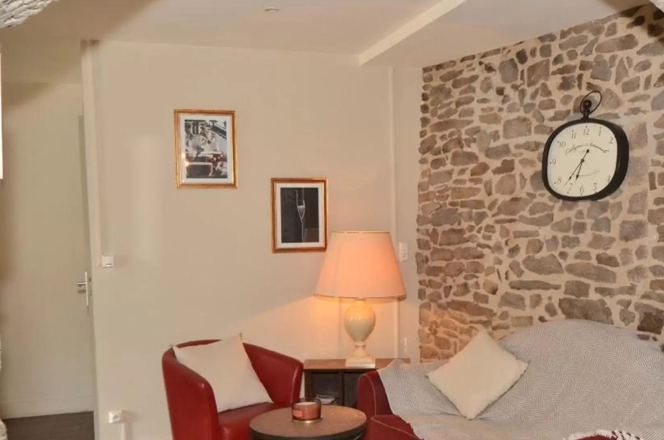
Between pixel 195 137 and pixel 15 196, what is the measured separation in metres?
1.89

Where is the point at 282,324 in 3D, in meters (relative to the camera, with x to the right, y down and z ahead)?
(-0.33, 0.70, 5.12)

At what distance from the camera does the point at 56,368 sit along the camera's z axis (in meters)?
6.14

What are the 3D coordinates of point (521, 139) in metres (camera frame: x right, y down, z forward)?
(1.12, -0.47, 4.48)

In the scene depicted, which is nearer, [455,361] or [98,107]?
[455,361]

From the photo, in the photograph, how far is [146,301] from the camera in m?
4.85

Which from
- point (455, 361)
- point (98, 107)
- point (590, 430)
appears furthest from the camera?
point (98, 107)

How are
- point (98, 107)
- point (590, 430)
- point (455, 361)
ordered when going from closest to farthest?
point (590, 430) < point (455, 361) < point (98, 107)

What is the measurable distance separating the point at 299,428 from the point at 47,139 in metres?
3.71

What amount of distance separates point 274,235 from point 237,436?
1510 mm

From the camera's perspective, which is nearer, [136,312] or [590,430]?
[590,430]

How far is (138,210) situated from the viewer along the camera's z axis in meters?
4.85

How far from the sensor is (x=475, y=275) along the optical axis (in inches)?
191

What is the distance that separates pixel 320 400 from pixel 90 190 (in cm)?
202

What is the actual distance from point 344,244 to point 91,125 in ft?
5.53

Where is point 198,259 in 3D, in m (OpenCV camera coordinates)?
(-0.85, 0.26, 4.95)

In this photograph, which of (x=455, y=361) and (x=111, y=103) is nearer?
(x=455, y=361)

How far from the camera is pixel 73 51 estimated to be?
5.06 meters

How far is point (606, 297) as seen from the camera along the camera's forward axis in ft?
12.6

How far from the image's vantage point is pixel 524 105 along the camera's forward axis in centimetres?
446

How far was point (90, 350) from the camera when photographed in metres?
5.90

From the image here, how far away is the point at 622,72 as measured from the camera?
12.3 ft

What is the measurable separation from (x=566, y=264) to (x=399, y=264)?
1.42 m
